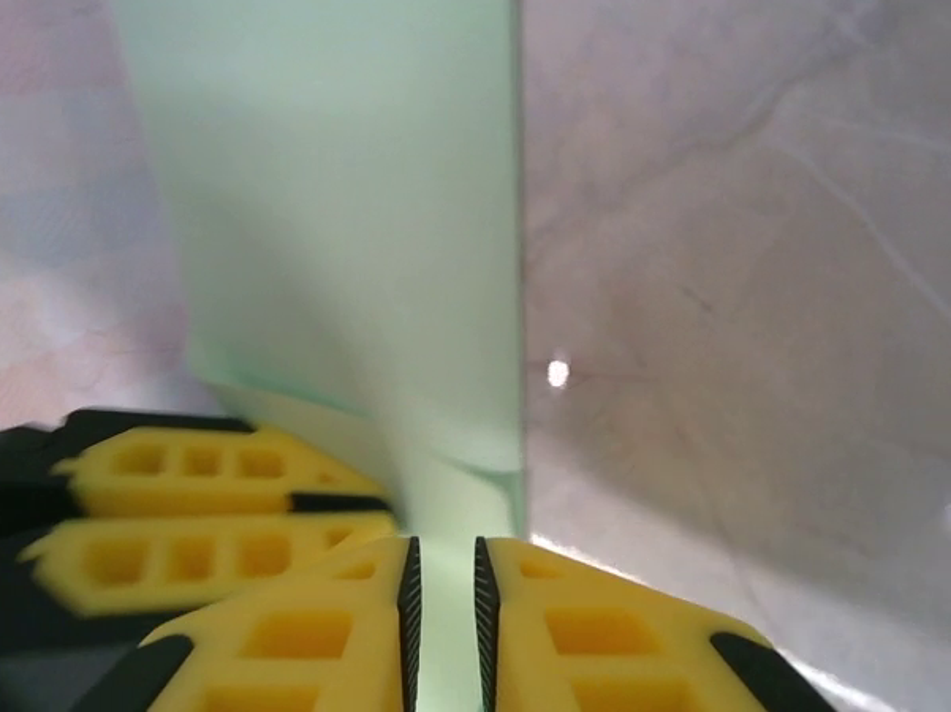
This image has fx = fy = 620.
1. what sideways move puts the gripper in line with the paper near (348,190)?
Left 1.7 centimetres
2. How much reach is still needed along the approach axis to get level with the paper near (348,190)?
4.0 centimetres
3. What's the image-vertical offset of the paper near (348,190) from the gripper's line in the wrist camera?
Up 4.7 centimetres
